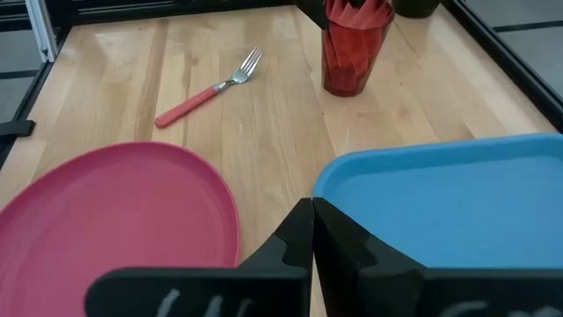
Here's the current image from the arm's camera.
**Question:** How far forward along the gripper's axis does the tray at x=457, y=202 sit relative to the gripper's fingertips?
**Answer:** 17.9 cm.

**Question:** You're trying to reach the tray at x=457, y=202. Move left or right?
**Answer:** Right.

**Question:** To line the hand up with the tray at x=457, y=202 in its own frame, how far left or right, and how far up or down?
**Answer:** Right by 18.1 cm / down by 9.6 cm.

